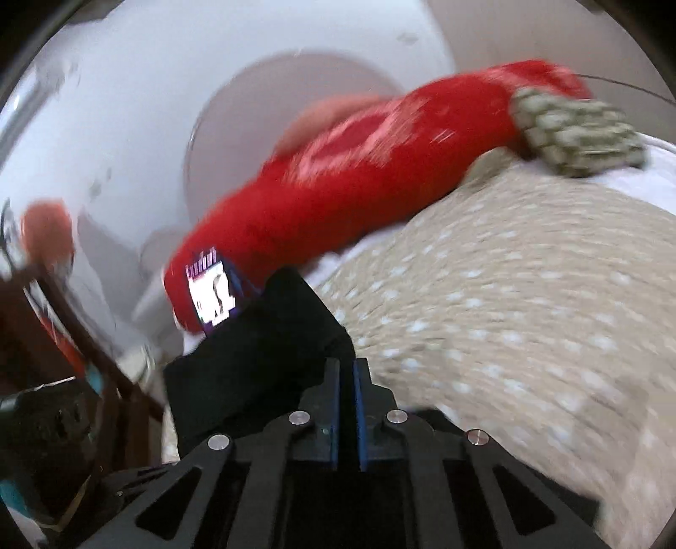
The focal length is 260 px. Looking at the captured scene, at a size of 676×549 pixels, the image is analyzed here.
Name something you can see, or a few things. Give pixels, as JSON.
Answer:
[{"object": "pants", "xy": [254, 359]}]

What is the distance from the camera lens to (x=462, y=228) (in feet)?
1.081

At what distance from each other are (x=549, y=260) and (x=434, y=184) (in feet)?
0.779

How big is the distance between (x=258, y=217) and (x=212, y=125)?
97.8 centimetres

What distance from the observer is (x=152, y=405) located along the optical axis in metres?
0.545

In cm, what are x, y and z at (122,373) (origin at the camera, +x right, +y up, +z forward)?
(-57.4, -19.6, 48.9)

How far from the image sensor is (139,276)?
3.515 feet

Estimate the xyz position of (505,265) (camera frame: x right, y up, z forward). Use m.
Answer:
(0.183, 0.038, 0.246)

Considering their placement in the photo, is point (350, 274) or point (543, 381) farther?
point (350, 274)

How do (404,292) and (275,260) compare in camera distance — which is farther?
(275,260)

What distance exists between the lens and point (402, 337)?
239 millimetres

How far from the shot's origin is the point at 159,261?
108.3 centimetres

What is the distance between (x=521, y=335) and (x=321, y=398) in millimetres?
187

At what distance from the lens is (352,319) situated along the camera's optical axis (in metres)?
0.282

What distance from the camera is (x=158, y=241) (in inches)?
41.57

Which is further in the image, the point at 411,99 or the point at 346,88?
the point at 346,88

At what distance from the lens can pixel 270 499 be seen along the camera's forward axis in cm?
4.6

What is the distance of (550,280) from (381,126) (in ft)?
1.400
